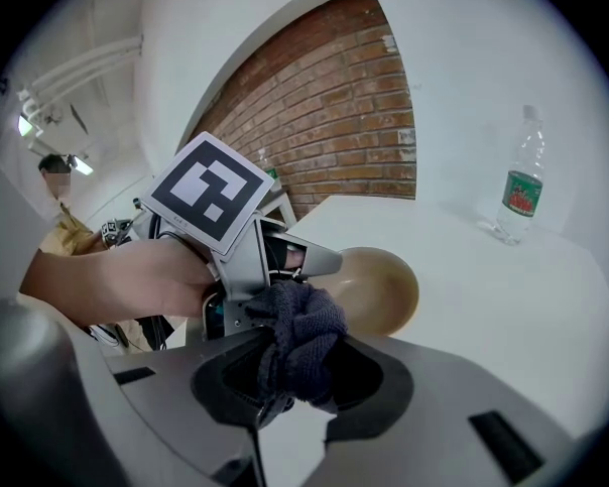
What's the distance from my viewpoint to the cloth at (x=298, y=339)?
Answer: roughly 0.082 metres
